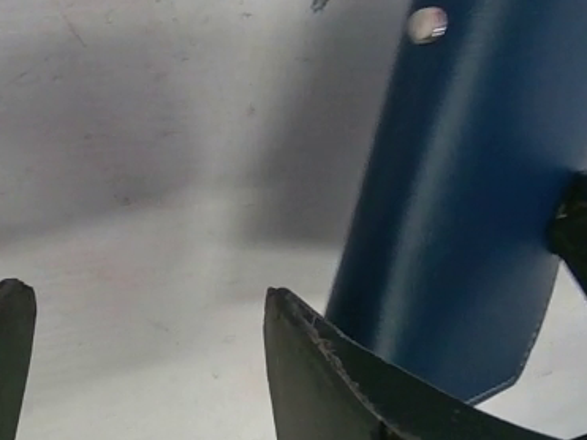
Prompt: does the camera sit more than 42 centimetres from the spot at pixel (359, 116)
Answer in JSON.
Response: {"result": false}

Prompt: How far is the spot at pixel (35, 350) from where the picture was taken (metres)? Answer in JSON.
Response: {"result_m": 0.180}

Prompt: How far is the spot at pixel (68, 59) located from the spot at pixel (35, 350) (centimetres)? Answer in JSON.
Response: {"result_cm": 8.2}

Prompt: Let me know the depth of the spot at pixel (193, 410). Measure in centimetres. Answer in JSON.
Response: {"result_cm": 22.5}

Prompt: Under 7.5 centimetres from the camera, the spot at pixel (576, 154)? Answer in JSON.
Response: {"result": false}

